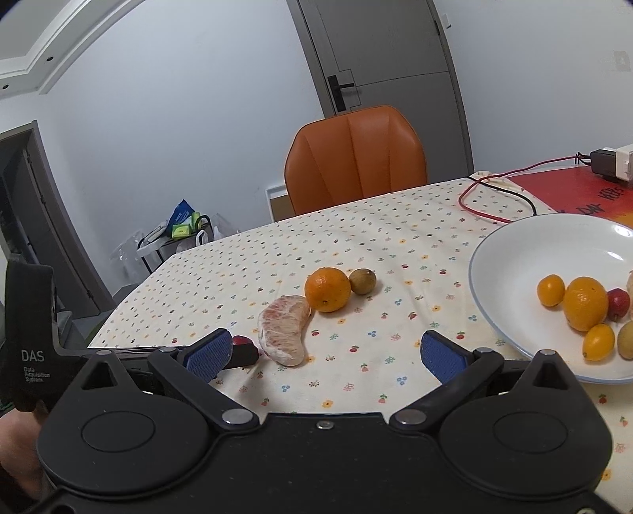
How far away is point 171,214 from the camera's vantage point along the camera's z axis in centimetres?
207.0

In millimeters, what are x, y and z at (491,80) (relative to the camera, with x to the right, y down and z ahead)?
(818, -889, 1081)

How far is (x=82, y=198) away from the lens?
2.008 metres

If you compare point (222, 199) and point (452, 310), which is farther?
point (222, 199)

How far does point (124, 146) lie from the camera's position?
1.797m

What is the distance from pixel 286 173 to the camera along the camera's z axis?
0.984m

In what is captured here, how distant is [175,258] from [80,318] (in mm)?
3148

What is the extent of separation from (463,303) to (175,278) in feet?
1.527

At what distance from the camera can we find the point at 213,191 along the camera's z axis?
1.978m

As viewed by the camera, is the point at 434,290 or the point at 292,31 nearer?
the point at 434,290

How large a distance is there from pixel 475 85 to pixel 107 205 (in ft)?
9.514

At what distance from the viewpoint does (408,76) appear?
4.998 ft

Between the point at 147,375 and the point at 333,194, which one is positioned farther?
the point at 333,194

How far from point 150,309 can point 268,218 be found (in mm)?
1683

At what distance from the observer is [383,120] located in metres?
0.906

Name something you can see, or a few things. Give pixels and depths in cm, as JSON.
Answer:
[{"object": "small brownish-green fruit", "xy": [362, 281], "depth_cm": 28.3}]

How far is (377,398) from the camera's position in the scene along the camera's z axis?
0.184 meters

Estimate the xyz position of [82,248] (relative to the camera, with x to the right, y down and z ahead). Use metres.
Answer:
(-2.349, -0.122, 2.143)
